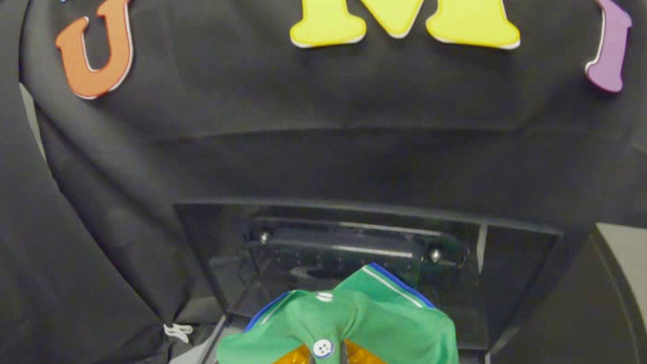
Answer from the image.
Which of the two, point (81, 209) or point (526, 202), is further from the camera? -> Point (81, 209) is farther.
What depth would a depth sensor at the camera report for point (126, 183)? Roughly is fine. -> Roughly 696 mm.
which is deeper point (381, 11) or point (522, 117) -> Point (522, 117), by depth.
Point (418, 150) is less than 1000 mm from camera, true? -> Yes.
